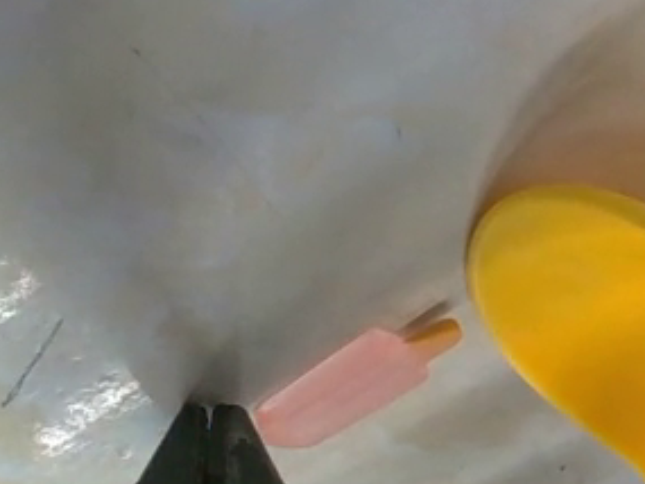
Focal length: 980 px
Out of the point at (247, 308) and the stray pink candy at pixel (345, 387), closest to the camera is the point at (247, 308).
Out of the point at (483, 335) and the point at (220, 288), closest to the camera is the point at (220, 288).
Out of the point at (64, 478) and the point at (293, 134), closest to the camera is the point at (293, 134).
